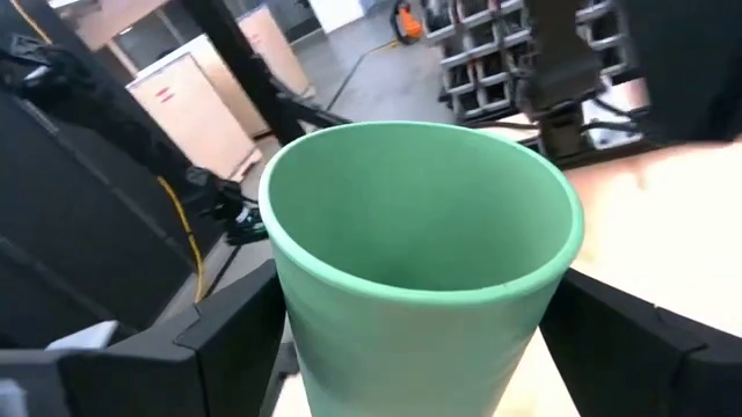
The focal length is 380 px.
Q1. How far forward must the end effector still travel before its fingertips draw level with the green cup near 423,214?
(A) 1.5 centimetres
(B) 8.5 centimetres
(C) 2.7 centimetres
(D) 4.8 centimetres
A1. (C) 2.7 centimetres

